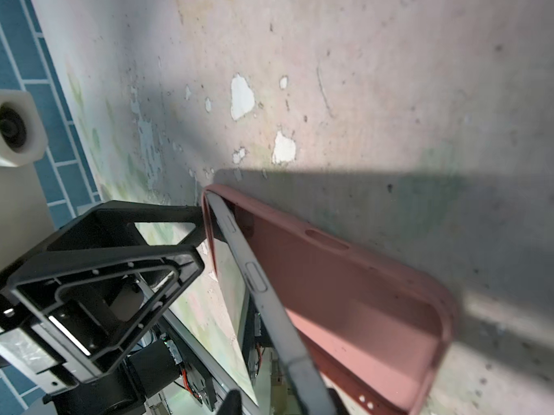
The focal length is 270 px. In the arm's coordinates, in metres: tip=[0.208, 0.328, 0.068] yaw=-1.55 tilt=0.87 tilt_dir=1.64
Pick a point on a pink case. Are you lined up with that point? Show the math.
Pink case: at (372, 313)
Spot straight below the gripper: (360, 329)
Error right in the picture ≈ 0.004 m
Error up in the picture ≈ 0.011 m
Picture right, in the arm's axes = (cos(yaw), sin(yaw)) = (cos(-1.55), sin(-1.55)) = (0.021, -1.000)
Picture up, in the arm's axes = (-sin(yaw), cos(yaw)) = (1.000, 0.021)
Move = error right × picture right + error up × picture up = 0.004 × (0.021, -1.000) + 0.011 × (1.000, 0.021) = (0.011, -0.004) m
Target = tip + move = (0.208, 0.328) + (0.011, -0.004) = (0.219, 0.324) m
Length of the move = √(0.011² + (-0.004)²) = 0.012 m
Lined up (within 0.02 m)? 0.012 < 0.02, so yes
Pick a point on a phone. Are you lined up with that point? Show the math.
Phone: at (283, 352)
Spot straight below the gripper: (360, 329)
Error right in the picture ≈ 0.005 m, ignoring height (the point only appears left of the landing spot because of the viewpoint)
Error up in the picture ≈ 0.026 m, ignoring height (the point only appears below the landing spot because of the viewpoint)
Picture right, in the arm's axes = (cos(yaw), sin(yaw)) = (cos(-1.55), sin(-1.55)) = (0.021, -1.000)
Picture up, in the arm's axes = (-sin(yaw), cos(yaw)) = (1.000, 0.021)
Move = error right × picture right + error up × picture up = 0.005 × (0.021, -1.000) + 0.026 × (1.000, 0.021) = (0.026, -0.004) m
Target = tip + move = (0.208, 0.328) + (0.026, -0.004) = (0.234, 0.324) m
Length of the move = √(0.026² + (-0.004)²) = 0.026 m
Lined up (within 0.02 m)? 0.026 ≥ 0.02, so no
